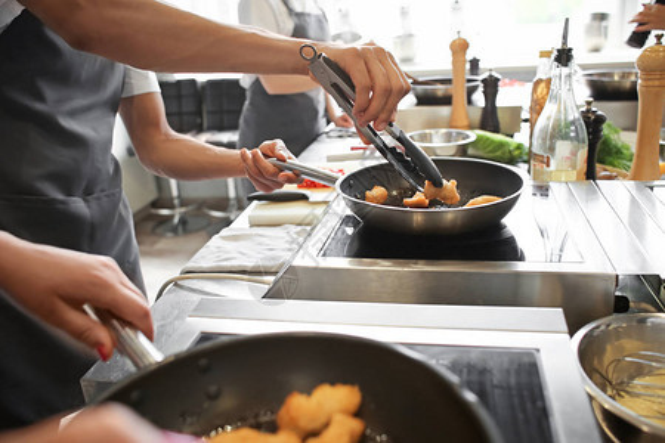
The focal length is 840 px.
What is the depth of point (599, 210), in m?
1.23
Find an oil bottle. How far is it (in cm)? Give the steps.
Pixel: (560, 126)
Edges: (557, 180), (566, 18)
Size in the image = sqrt((566 - 557)**2 + (180 - 18)**2) = 162 px
Real size ~ 28.9 cm
Depth = focal length * real size / size in the image = 840 * 28.9 / 162 = 149.9 cm
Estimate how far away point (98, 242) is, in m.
1.48
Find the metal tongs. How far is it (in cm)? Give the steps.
Pixel: (346, 98)
Edges: (300, 46), (436, 186)
Size in the image = sqrt((436 - 300)**2 + (186 - 46)**2) = 195 px
Real size ~ 29.3 cm
Depth = focal length * real size / size in the image = 840 * 29.3 / 195 = 126.2 cm
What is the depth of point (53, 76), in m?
1.38
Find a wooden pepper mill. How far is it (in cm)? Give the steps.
Pixel: (458, 84)
Edges: (458, 33), (460, 127)
Size in the image = sqrt((460 - 458)**2 + (127 - 33)**2) = 94 px
Real size ~ 23.3 cm
Depth = focal length * real size / size in the image = 840 * 23.3 / 94 = 208.2 cm
